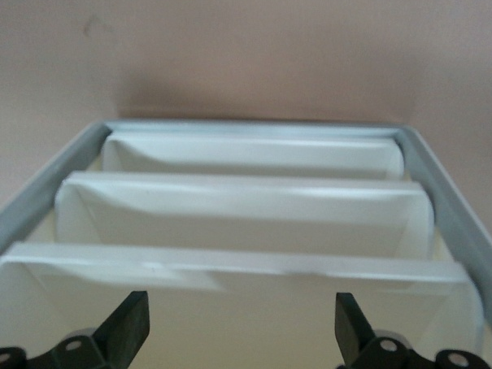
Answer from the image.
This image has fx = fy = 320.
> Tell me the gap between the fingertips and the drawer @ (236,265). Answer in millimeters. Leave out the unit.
24
